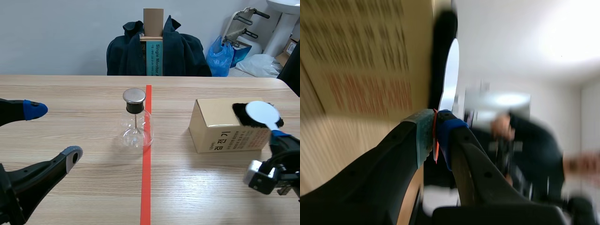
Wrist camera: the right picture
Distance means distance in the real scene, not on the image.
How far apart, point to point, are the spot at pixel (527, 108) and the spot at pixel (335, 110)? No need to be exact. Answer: 2.6m
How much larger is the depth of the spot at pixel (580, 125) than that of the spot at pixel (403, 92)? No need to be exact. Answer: Estimated 2.2m.
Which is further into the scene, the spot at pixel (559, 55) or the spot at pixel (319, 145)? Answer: The spot at pixel (559, 55) sits farther back.
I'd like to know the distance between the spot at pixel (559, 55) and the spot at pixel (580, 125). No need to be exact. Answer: About 1.1m apart.
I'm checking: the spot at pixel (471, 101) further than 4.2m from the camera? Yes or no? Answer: No.
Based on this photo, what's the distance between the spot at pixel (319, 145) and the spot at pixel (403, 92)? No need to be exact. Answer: My estimate is 0.1m.
